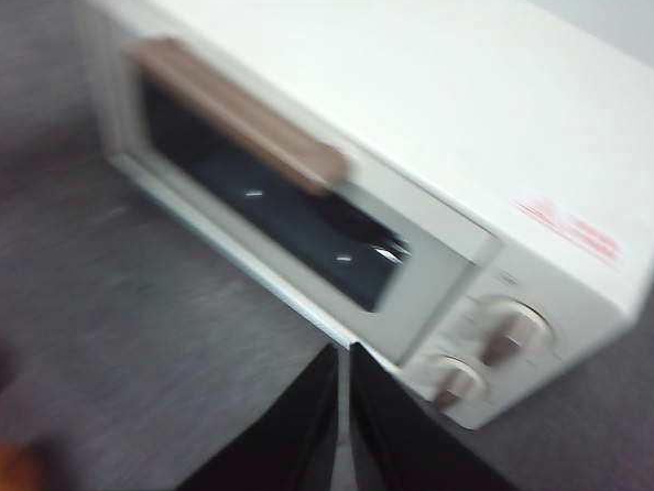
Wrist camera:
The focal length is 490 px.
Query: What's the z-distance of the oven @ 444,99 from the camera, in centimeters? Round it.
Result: 26 centimeters, roughly.
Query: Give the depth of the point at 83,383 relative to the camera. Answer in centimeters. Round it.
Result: It's 35 centimeters away.
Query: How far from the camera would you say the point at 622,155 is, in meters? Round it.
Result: The depth is 0.26 meters.
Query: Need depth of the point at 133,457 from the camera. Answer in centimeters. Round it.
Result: It's roughly 33 centimeters from the lens.
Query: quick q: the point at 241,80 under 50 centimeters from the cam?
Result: yes
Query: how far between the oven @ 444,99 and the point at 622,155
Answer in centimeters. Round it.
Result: Looks like 10 centimeters.
